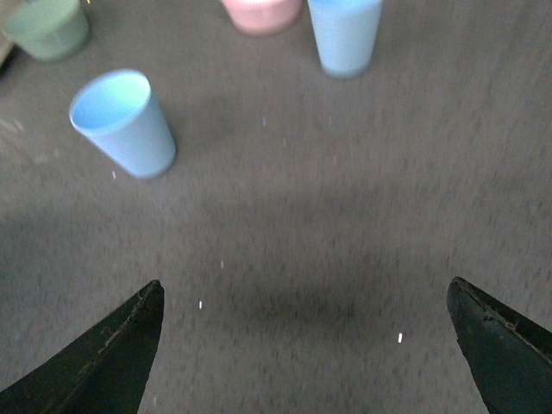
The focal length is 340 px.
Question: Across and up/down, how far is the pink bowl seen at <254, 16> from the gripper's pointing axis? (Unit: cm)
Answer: 3.8 centimetres left, then 6.6 centimetres up

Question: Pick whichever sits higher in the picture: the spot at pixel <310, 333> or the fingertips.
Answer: the fingertips

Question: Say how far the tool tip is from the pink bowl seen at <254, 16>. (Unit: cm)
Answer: 43.2 centimetres

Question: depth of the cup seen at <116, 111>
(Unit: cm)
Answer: 35.0 centimetres

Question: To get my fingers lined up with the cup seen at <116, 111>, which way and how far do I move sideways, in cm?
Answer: 17.3 centimetres left

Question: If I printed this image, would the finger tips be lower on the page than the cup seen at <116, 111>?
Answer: yes

